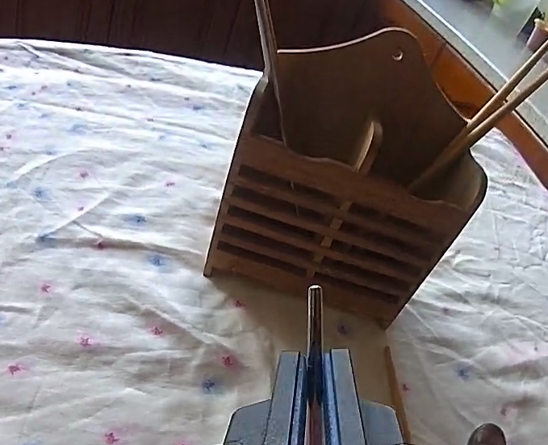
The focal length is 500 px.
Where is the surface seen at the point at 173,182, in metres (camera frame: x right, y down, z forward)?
(-0.083, -0.033, 0.404)

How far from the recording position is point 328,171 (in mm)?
280

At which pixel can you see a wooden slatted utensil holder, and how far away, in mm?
(349, 226), 304 mm

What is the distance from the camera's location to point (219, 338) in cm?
30.5

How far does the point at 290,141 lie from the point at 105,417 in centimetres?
20.5

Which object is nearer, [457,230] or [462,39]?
[457,230]

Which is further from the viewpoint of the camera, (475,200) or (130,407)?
(475,200)

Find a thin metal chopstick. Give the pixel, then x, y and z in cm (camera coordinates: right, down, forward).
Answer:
[315,322], at (1.3, 3.1, 15.2)

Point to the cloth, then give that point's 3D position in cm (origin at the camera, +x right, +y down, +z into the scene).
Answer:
[10,234], at (-18.3, 0.7, 31.3)

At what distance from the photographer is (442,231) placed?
11.61 inches

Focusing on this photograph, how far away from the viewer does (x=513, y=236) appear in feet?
1.661

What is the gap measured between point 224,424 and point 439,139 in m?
0.227

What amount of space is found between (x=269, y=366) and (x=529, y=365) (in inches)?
8.96

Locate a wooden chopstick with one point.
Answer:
[395, 395]

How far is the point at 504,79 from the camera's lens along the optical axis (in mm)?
815

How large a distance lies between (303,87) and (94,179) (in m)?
0.182

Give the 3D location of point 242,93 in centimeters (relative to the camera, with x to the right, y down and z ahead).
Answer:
(-3.6, -14.3, 54.1)

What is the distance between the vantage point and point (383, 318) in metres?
0.353

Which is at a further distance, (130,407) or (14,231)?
(14,231)

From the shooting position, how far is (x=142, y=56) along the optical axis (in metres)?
0.542

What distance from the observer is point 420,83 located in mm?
304
